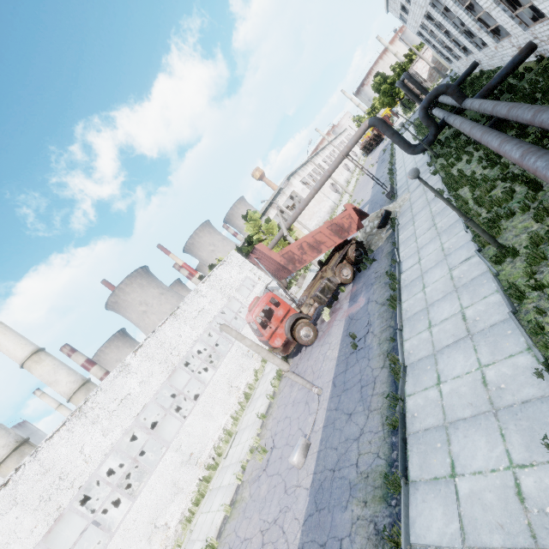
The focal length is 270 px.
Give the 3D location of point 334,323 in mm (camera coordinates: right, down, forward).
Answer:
(3188, 2600, 14469)

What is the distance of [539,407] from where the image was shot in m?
4.59

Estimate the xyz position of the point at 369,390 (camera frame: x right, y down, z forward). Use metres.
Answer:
(2.95, 3.62, 8.55)

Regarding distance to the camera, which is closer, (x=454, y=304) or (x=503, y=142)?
(x=454, y=304)

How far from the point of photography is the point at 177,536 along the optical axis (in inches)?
530

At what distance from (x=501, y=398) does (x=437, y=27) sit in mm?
31625

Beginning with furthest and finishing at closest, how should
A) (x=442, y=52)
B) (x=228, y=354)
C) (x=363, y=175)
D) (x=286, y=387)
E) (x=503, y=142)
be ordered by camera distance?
(x=363, y=175)
(x=442, y=52)
(x=228, y=354)
(x=286, y=387)
(x=503, y=142)

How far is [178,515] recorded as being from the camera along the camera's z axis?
1392 centimetres

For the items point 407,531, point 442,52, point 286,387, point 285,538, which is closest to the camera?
point 407,531

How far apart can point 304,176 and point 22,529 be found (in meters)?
49.7

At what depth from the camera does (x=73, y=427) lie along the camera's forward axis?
13820mm

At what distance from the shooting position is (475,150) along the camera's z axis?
529 inches

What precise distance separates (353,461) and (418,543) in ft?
8.25

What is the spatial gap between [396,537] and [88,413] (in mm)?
15518

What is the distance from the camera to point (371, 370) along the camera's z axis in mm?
9164

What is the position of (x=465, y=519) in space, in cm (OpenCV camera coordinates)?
(308, 395, 443)

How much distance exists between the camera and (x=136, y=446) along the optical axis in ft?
96.1

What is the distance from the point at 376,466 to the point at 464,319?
4294 mm

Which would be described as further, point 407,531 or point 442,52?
point 442,52

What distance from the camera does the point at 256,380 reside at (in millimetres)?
19594

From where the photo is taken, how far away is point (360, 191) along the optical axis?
3803 centimetres

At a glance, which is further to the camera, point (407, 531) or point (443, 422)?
point (443, 422)

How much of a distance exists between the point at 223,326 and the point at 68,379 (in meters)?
26.3
